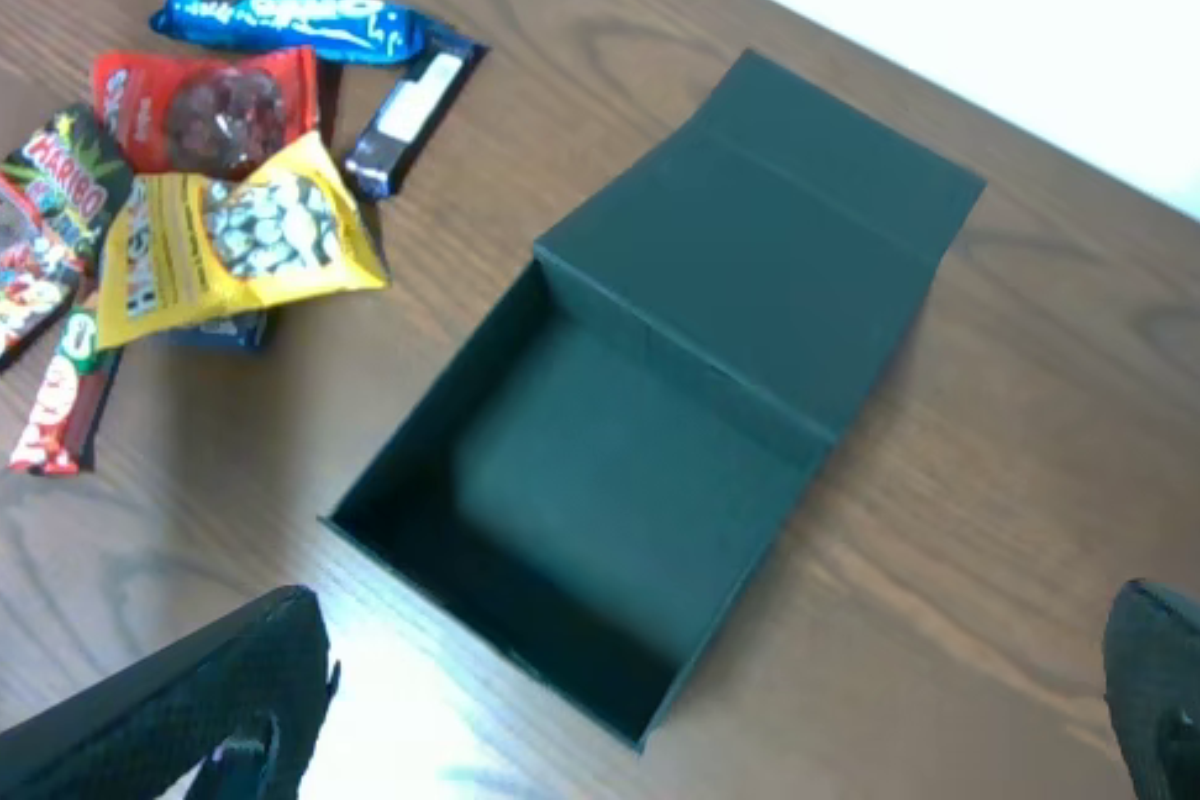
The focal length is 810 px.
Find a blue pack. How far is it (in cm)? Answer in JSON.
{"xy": [230, 18], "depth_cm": 55.0}
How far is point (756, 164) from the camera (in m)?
0.56
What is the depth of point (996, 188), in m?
0.56
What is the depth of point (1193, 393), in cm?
52.0
